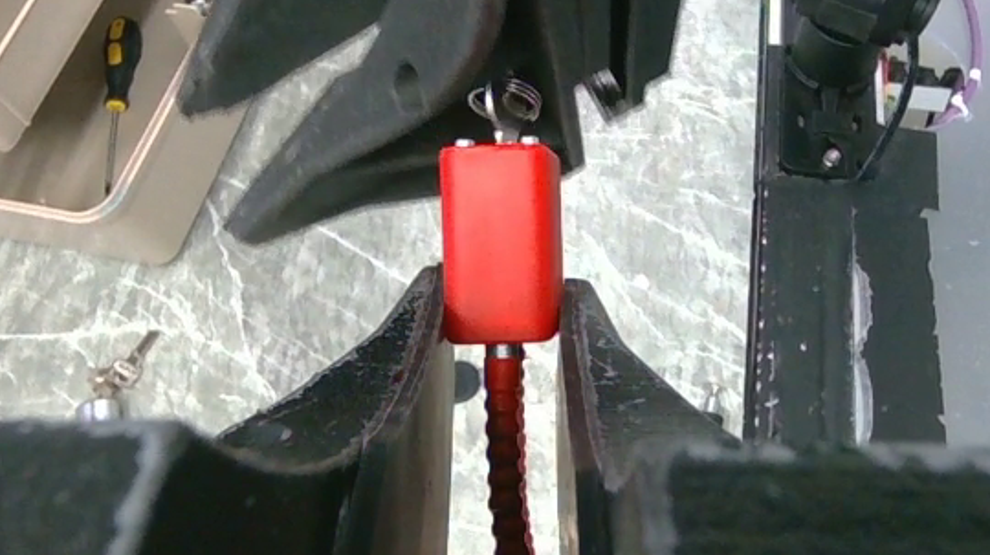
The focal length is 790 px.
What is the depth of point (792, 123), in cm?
58.4
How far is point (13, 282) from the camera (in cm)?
56.1
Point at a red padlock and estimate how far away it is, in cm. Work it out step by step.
Pixel: (499, 176)
Edges: (442, 245), (559, 242)
Size in pixels = sqrt((559 - 442)**2 + (245 - 242)**2) = 117 px
Physical size ~ 1.8 cm
Distance = focal length * physical size / size in pixels = 790 * 1.8 / 117 = 12.2 cm
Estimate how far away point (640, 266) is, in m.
0.550
